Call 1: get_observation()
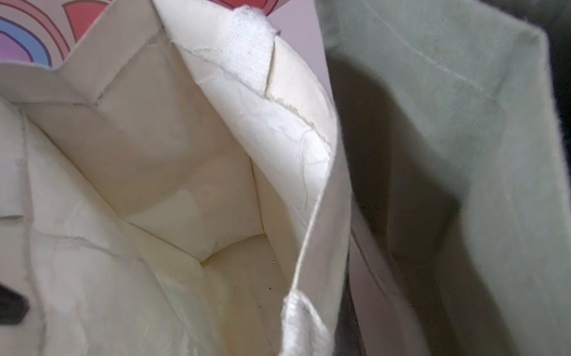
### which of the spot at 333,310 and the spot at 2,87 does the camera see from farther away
The spot at 2,87.

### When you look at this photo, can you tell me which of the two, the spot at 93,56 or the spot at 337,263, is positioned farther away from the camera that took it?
The spot at 93,56.

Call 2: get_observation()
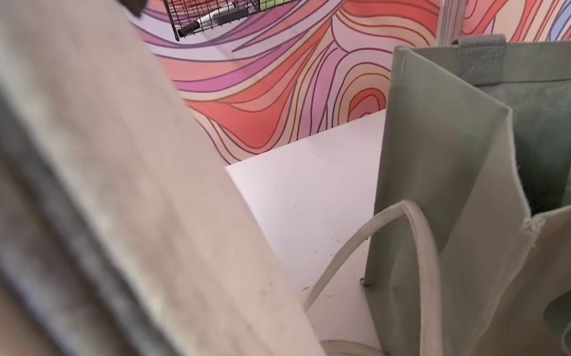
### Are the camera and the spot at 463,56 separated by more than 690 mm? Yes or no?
No.

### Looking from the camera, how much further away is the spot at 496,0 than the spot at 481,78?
Roughly 390 mm.

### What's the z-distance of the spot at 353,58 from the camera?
Roughly 774 mm.

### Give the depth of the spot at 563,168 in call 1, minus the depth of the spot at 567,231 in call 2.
-81 mm.

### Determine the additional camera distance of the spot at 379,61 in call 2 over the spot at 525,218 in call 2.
Roughly 631 mm.

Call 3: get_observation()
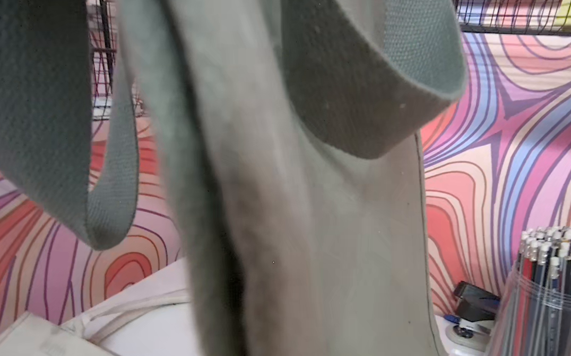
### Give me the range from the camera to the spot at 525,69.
Roughly 465 mm.

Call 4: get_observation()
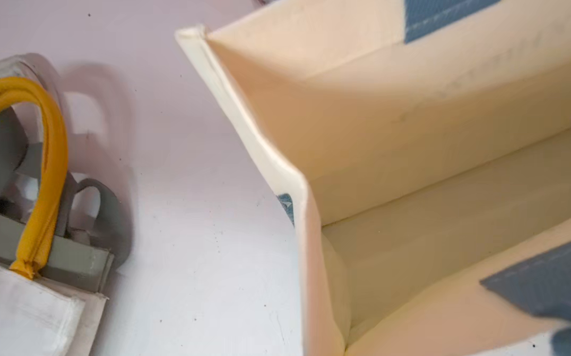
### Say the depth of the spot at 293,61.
Roughly 136 mm.

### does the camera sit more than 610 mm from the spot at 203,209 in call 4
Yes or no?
No.

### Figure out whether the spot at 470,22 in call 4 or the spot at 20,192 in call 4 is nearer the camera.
The spot at 470,22 in call 4.

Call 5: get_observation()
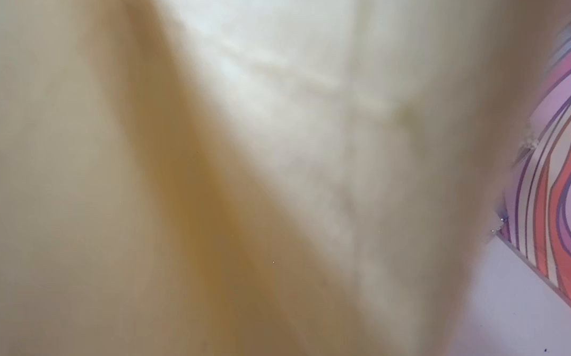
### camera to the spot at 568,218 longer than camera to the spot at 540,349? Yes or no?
Yes.

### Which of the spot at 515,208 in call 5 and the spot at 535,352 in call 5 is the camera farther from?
The spot at 515,208 in call 5.

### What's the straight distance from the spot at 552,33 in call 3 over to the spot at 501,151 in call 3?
Roughly 192 mm.

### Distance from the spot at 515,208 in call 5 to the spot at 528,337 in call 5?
Roughly 210 mm.

